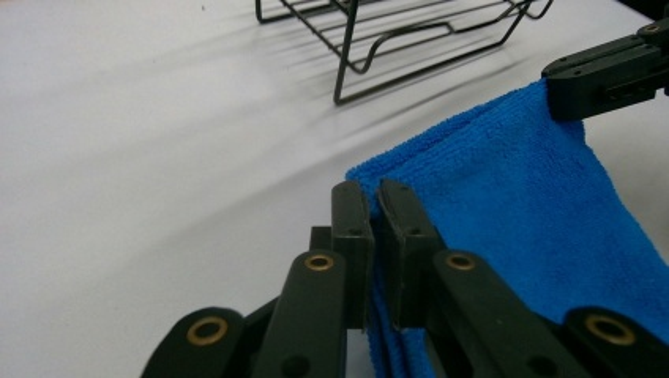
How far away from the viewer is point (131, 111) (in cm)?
20.2

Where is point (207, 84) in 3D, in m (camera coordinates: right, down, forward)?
(-0.084, -0.069, 0.225)

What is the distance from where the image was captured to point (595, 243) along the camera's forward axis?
176mm

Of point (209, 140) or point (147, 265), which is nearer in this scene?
point (147, 265)

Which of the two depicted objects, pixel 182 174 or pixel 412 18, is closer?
pixel 182 174

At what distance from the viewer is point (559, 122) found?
0.574 ft

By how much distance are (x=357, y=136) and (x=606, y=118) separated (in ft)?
0.719

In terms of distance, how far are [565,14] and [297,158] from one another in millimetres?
382

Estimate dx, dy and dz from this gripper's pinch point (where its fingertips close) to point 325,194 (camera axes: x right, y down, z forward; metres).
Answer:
(-0.015, -0.004, 0.079)

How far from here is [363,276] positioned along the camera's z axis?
81mm

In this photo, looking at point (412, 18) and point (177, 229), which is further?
point (412, 18)

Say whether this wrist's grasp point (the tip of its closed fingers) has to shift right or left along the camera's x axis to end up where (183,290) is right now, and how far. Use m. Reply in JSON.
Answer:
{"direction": "left", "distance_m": 0.076}

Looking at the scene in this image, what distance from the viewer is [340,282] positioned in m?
0.064

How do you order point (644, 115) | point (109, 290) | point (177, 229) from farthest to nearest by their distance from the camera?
point (644, 115) → point (177, 229) → point (109, 290)

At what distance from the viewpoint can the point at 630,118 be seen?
0.286 m

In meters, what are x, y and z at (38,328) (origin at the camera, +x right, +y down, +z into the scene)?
(-0.116, 0.055, 0.134)

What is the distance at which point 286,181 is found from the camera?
0.193 meters

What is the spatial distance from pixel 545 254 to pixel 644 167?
0.154 meters

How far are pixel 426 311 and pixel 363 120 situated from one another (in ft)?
0.561

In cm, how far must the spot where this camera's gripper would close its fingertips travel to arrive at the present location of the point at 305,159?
9.8

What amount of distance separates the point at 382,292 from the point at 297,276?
0.105 ft

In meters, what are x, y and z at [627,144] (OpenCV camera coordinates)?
(0.228, -0.035, 0.265)

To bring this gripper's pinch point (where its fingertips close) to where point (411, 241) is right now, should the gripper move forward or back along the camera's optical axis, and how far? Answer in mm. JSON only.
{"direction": "back", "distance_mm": 39}

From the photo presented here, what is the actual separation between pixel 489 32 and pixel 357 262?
338mm

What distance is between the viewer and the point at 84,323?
0.450 feet

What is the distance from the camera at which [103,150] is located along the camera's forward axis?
0.184 m

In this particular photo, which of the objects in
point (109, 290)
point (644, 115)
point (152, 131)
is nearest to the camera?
point (109, 290)
